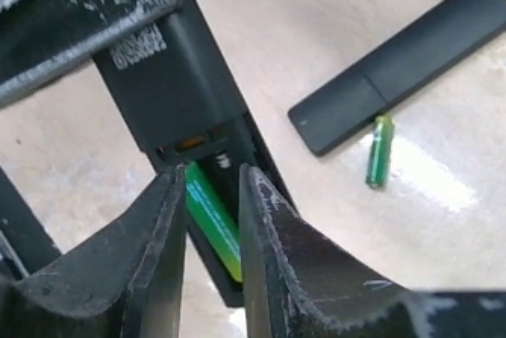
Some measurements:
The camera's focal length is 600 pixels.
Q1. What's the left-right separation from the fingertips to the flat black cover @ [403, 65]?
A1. Right 0.119 m

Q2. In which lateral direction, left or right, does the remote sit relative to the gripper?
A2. Left

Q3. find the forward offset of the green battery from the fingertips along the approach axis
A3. About 0.007 m

